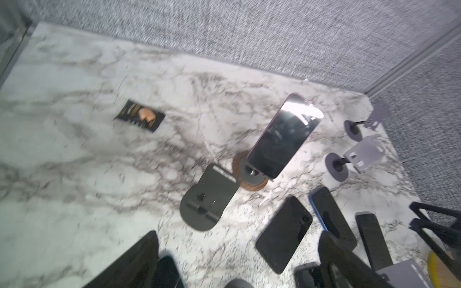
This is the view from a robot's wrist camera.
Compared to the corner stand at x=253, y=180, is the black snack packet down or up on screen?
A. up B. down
A.
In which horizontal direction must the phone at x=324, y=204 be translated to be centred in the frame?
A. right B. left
B.
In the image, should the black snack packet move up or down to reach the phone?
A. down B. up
A.
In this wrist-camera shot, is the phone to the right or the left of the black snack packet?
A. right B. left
A.
